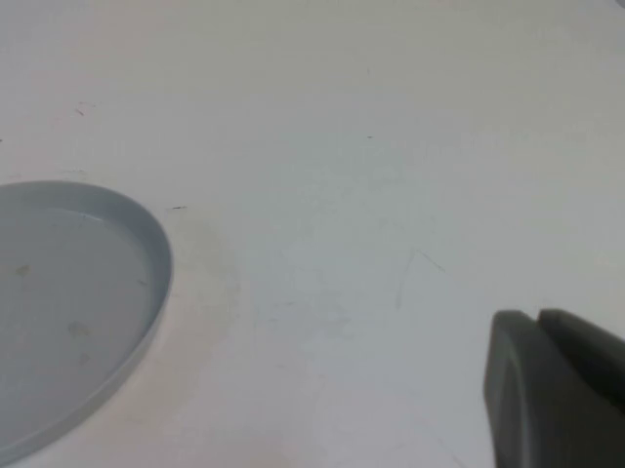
1. How far back from the lens is the grey-blue plate at pixel column 69, row 301 in inches? No need to be exact.
12 in.
2. Which is the closer of the two, the point at column 306, row 277 or the point at column 483, row 69?
The point at column 306, row 277.
3. Depth check: which is nearer the camera, the point at column 596, row 168 or the point at column 29, row 58?
The point at column 596, row 168.
4. Give the depth of the point at column 88, row 230 relative to the camera. (in inches) No need to be exact.
14 in.
5. What distance is the point at column 485, row 291 from the camera at in inches? No need to be exact.
12 in.
6. How long would a straight line from the point at column 306, row 277 to the grey-blue plate at pixel column 69, row 301 be in inches? No need to be exact.
5 in.
